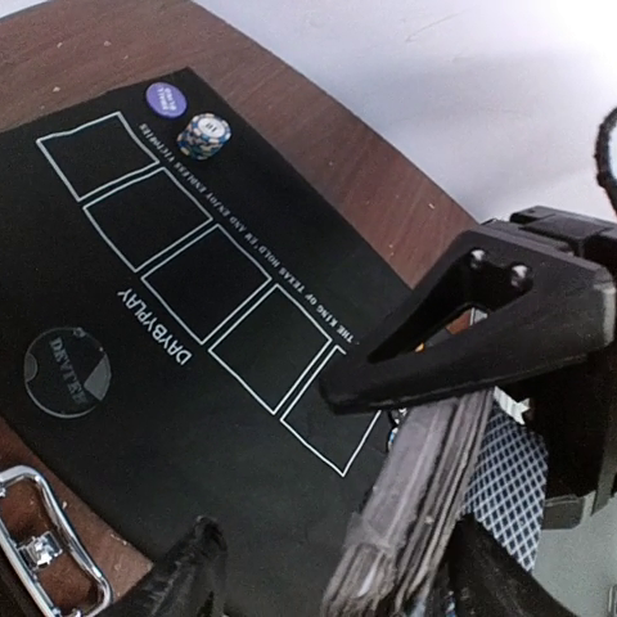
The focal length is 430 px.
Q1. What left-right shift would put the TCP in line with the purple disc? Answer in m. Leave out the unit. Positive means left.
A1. 0.184

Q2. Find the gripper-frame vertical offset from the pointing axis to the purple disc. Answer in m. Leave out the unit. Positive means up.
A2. 0.136

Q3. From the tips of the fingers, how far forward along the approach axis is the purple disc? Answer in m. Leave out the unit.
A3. 0.386

